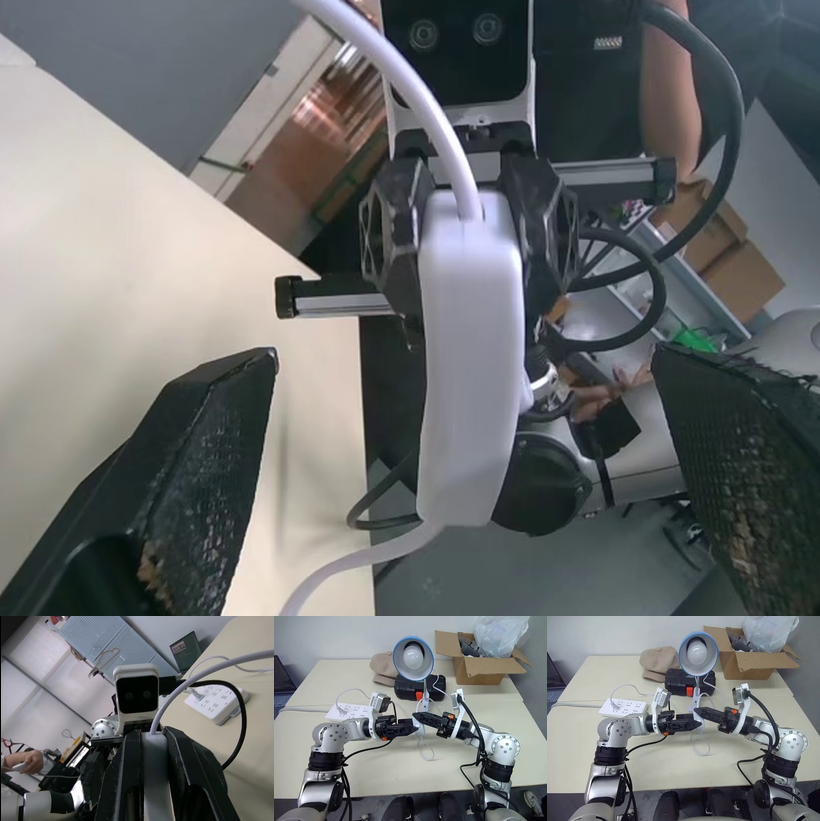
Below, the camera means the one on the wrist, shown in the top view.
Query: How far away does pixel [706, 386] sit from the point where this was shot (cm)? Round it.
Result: 8
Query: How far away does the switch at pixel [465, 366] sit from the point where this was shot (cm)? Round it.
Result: 8
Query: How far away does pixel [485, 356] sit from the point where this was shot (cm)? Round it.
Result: 8
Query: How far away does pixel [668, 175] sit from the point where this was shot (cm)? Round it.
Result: 15
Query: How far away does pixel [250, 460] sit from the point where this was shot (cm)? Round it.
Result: 9
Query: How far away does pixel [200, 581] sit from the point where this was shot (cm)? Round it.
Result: 7
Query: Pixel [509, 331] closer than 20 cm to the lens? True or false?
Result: true
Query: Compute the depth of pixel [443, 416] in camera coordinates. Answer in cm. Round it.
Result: 9
